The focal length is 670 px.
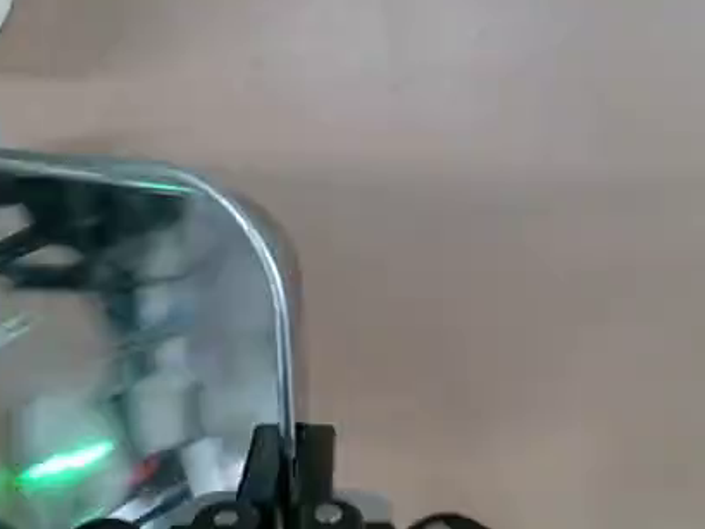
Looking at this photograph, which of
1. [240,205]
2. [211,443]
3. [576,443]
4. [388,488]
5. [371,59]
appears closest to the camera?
[240,205]

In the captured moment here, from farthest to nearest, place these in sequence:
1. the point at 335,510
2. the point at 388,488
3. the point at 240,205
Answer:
the point at 388,488
the point at 240,205
the point at 335,510

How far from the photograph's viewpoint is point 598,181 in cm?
59.8

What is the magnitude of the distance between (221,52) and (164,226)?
1.126 ft

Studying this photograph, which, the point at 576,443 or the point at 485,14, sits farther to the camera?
the point at 576,443

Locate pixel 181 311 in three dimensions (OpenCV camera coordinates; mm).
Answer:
(-48, 13, 188)

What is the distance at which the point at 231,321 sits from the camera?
185mm

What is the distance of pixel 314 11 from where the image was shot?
499mm

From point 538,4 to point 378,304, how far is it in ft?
0.938

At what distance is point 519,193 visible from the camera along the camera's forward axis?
576mm

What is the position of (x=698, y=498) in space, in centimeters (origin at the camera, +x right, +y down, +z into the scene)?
(35.1, 23.7, 70.0)

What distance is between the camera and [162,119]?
0.482 meters

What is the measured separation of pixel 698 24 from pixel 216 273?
1.944 feet

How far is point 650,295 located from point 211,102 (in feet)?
1.443

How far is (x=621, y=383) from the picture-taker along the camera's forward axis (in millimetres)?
646

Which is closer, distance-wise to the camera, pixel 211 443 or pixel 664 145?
pixel 211 443

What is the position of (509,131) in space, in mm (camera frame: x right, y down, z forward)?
(133, -113, 564)

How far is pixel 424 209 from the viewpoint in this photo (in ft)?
1.815

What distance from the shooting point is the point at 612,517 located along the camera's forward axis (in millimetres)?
672

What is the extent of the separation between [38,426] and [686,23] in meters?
0.620

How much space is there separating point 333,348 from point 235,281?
379mm

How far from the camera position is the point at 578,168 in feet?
1.934

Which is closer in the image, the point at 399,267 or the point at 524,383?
the point at 399,267
